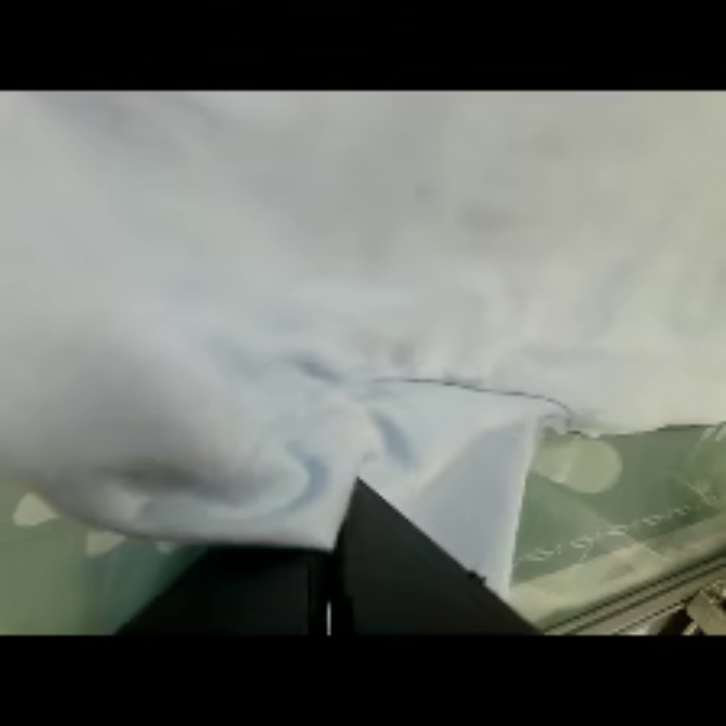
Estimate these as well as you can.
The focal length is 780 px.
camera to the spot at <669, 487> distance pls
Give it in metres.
Approximately 0.399 m
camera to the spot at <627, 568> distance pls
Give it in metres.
Approximately 0.443 m
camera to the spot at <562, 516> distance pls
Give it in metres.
Approximately 0.342 m
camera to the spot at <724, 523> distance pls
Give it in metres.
Approximately 0.502 m
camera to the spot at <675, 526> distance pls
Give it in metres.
Approximately 0.445 m
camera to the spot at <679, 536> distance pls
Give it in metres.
Approximately 0.461 m
